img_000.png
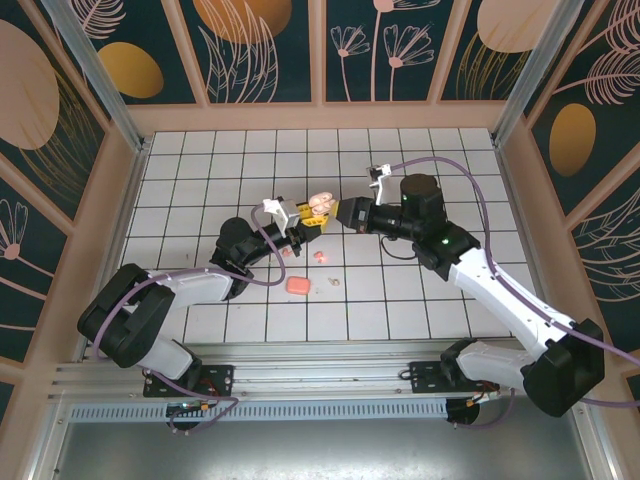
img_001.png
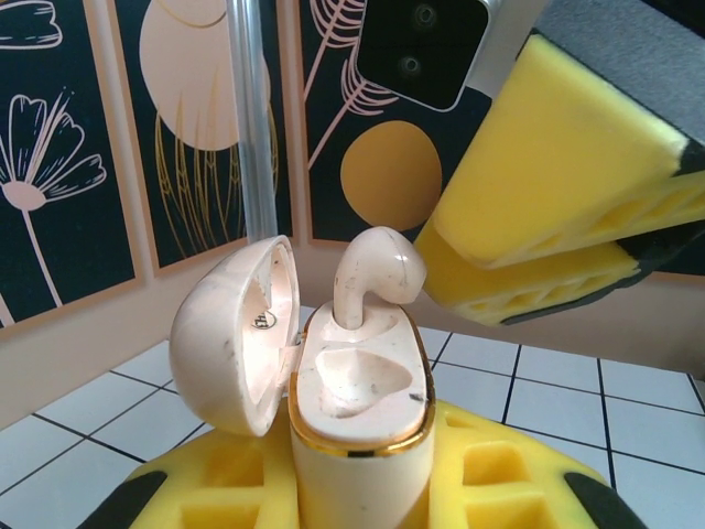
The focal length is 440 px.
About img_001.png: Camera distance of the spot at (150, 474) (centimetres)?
approximately 6.4 cm
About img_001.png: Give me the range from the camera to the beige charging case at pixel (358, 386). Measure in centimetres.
approximately 7.0 cm
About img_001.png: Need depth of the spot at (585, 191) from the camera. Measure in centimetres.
approximately 7.1 cm
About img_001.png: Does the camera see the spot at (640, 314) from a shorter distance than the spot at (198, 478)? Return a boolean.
false
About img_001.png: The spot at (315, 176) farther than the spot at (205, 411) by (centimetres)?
approximately 71.4 cm
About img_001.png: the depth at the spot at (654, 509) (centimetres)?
approximately 36.0 cm
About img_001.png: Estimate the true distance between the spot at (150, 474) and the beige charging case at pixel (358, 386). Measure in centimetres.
approximately 3.4 cm
